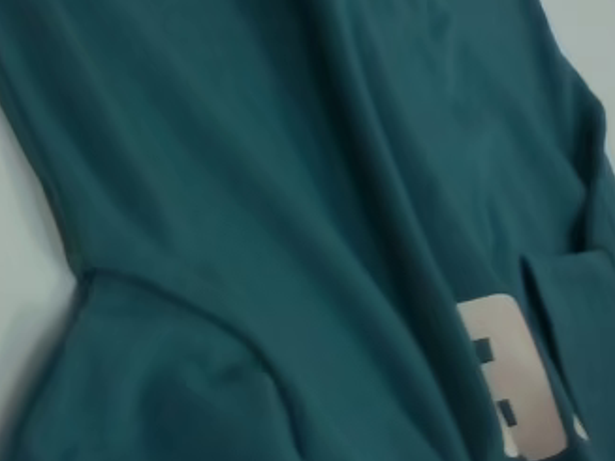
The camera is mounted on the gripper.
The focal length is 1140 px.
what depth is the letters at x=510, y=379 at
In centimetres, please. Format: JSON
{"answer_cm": 36.1}
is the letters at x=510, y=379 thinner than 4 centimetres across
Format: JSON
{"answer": true}
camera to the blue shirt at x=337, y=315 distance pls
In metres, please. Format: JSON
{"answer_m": 0.318}
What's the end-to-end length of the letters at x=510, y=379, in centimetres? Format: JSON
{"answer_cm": 5.4}
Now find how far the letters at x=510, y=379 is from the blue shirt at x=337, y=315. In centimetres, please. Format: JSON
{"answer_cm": 7.6}
